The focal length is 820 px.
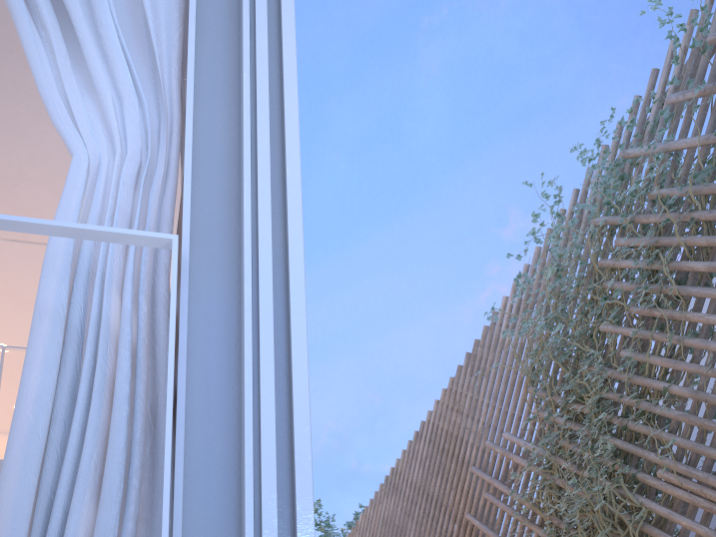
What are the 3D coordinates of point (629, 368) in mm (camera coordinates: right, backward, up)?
(1045, -3315, -360)

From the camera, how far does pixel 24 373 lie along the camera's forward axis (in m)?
1.09

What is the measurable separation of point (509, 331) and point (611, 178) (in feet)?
3.11

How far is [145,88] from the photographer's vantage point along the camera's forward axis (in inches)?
62.4

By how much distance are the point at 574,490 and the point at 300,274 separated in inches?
95.5

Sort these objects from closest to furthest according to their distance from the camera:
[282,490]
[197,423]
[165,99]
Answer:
1. [282,490]
2. [197,423]
3. [165,99]

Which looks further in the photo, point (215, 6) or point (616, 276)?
point (616, 276)

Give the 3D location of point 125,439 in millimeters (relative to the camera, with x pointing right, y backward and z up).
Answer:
(-293, -1043, -198)

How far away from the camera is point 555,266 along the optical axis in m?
3.81

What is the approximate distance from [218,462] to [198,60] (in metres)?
0.73

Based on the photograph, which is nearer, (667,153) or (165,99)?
(165,99)

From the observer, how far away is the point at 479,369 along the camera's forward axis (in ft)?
15.3

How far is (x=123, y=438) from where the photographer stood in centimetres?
104

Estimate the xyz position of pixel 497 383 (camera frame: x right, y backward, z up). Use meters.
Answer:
(0.73, -4.43, -0.56)

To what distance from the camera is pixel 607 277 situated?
3.59 meters

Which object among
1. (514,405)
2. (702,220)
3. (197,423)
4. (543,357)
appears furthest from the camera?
(514,405)

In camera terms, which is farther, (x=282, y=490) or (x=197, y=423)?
(x=197, y=423)

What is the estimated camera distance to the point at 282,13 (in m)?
1.52

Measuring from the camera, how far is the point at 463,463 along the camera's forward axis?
4581 mm

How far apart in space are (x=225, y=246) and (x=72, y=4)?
55 cm

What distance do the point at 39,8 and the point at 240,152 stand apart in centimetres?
44

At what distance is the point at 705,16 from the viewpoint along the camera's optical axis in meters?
3.57

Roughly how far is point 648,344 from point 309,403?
8.39 ft
